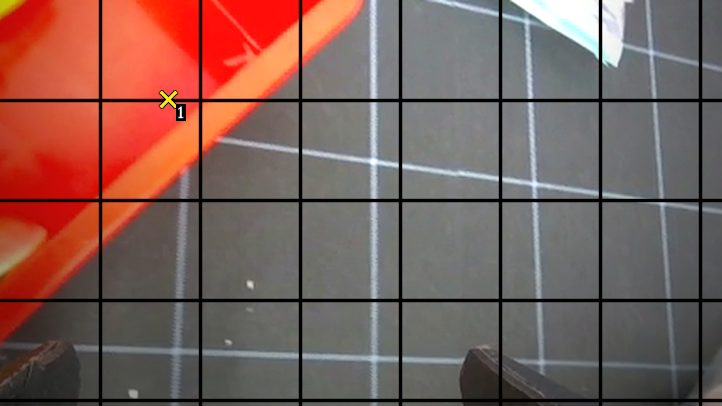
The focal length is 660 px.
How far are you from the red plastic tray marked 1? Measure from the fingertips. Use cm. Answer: 21.3 cm.
